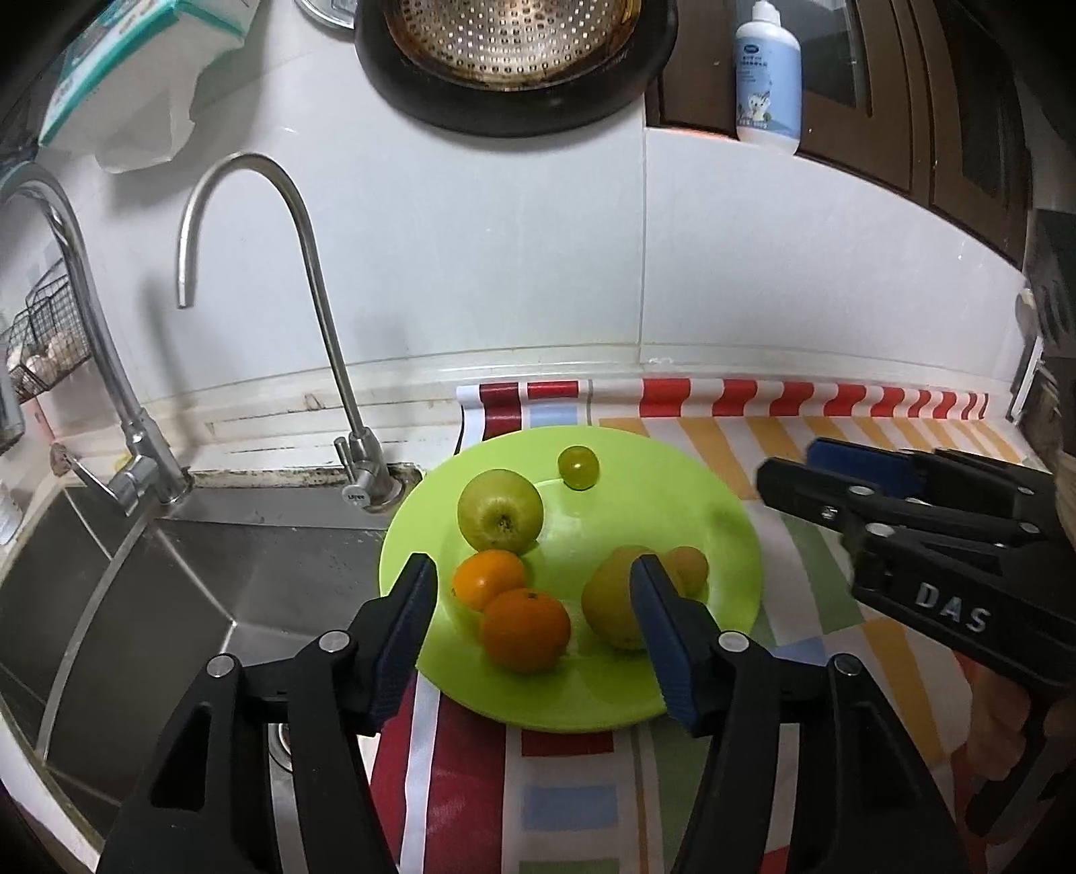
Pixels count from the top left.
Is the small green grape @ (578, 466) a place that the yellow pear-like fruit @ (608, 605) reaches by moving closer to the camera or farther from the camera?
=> Farther.
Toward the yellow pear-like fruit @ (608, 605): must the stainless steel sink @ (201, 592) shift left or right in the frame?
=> Right.
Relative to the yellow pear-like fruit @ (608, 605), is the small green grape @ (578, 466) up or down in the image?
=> Up.
